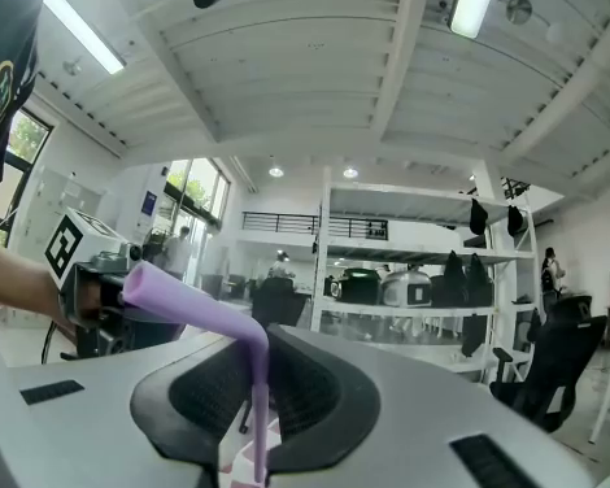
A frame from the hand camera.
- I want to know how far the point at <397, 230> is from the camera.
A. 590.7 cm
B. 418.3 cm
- A
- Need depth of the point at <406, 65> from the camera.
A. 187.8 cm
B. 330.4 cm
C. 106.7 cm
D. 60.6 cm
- C
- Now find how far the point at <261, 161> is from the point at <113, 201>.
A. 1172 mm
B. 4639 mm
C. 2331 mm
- B
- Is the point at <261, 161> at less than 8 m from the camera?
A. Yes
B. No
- A
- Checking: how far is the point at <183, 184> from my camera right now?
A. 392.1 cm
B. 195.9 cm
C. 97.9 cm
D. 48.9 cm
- A
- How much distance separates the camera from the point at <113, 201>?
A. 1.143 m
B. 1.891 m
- B
